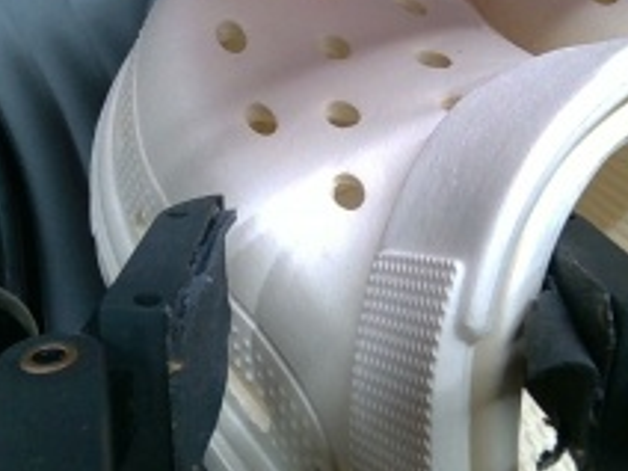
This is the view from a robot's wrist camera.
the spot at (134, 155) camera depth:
13.8 cm
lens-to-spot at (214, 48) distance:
13.6 cm
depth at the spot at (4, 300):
7.0 cm
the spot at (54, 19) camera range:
22.4 cm
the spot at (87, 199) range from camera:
20.0 cm
